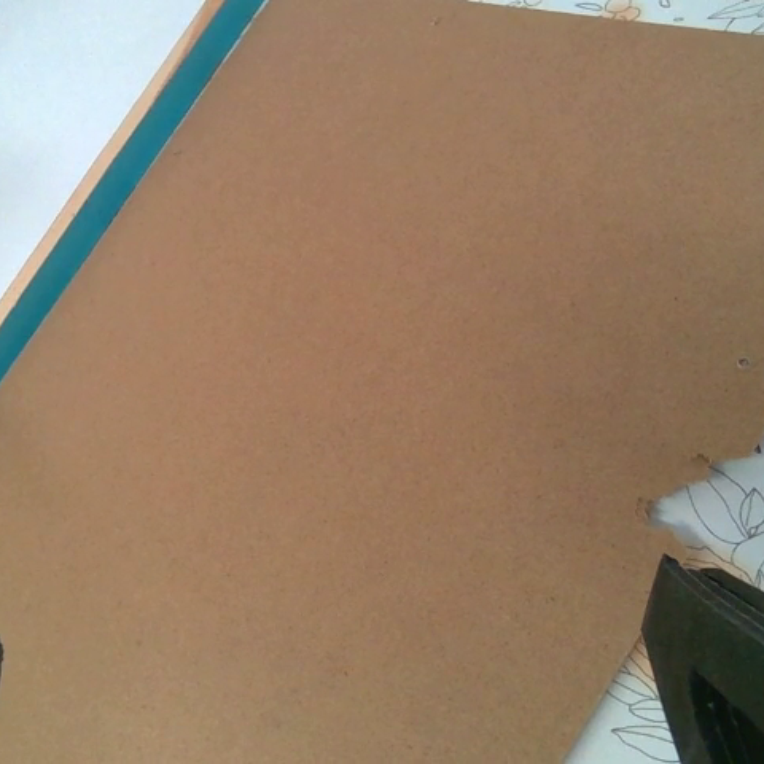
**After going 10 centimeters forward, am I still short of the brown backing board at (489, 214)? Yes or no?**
Yes

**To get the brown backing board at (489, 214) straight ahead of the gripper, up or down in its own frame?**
Up

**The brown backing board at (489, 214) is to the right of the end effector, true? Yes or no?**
Yes

